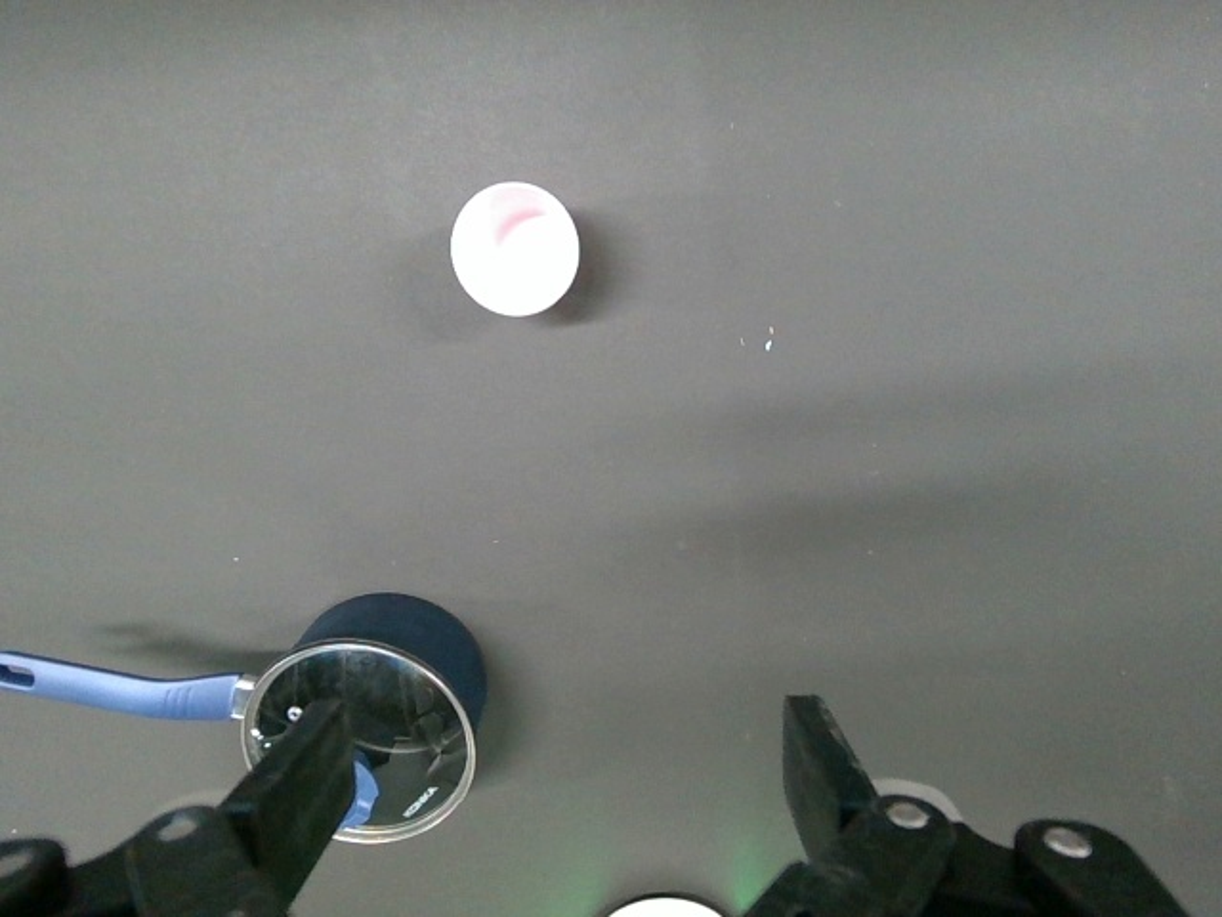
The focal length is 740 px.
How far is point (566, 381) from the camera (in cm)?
53.9
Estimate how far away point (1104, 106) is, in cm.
47.8
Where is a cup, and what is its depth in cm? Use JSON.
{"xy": [512, 249], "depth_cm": 48.9}
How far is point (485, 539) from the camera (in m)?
0.576
